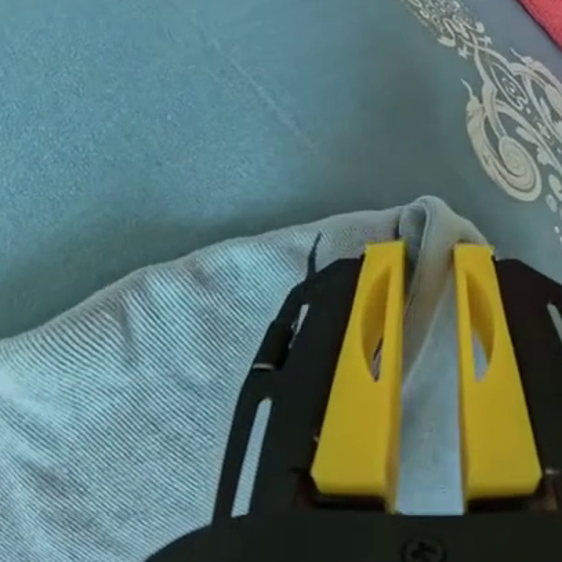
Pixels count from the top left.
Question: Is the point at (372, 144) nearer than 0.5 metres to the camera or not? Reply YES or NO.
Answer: YES.

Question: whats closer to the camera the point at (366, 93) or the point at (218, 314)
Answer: The point at (218, 314).

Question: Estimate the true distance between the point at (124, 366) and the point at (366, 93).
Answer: 0.244 metres.

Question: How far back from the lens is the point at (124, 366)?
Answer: 0.176 metres.

